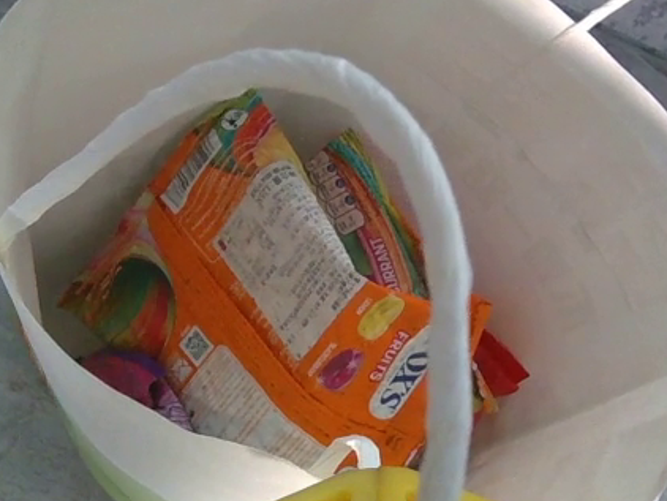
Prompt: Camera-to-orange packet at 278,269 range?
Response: 23.7 cm

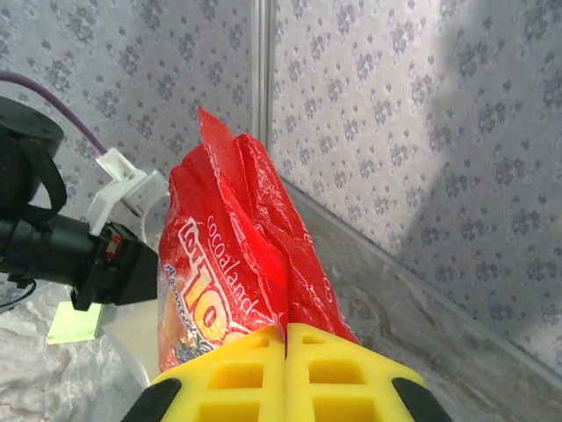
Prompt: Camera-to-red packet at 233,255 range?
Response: 11.0 cm

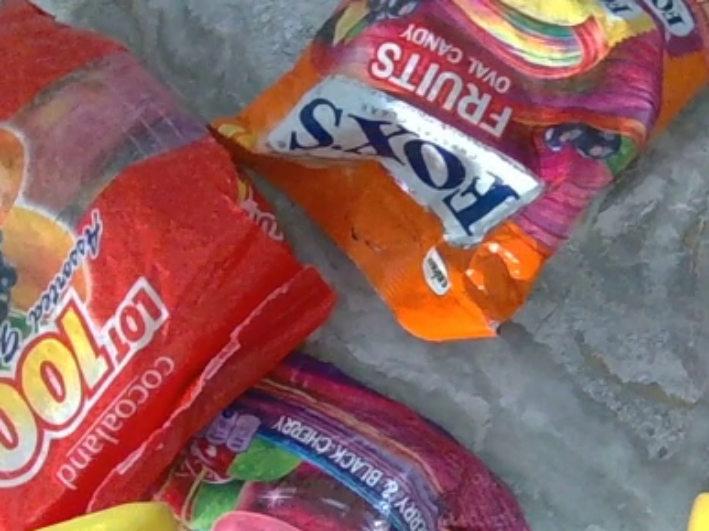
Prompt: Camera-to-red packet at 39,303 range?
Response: 21.4 cm

